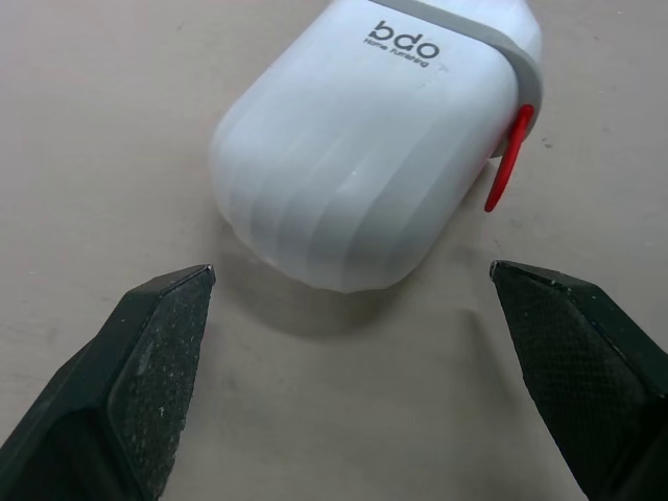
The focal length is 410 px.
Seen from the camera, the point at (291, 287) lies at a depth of 11.7cm.
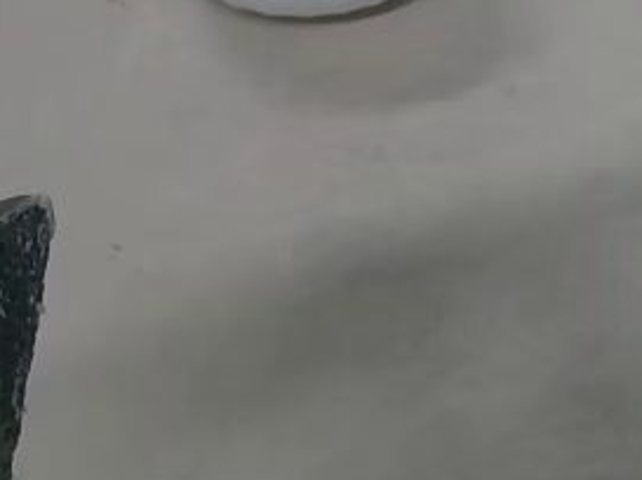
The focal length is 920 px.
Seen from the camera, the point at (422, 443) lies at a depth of 15.7cm.
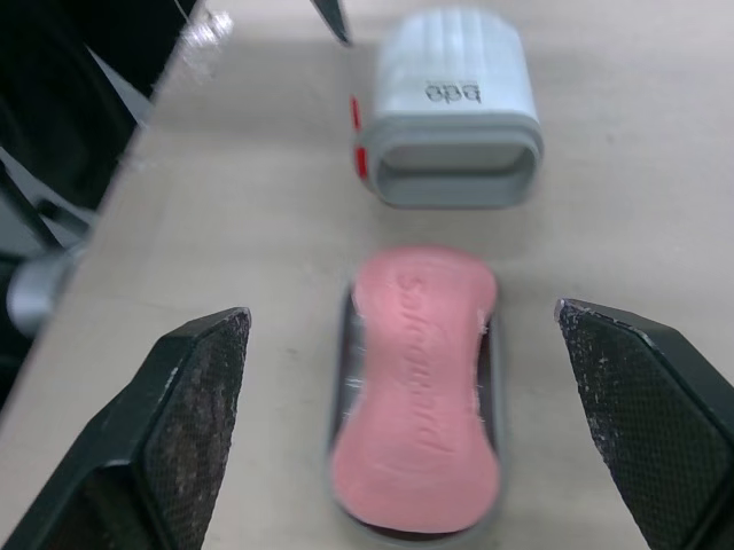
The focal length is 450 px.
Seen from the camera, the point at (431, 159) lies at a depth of 17.1cm.
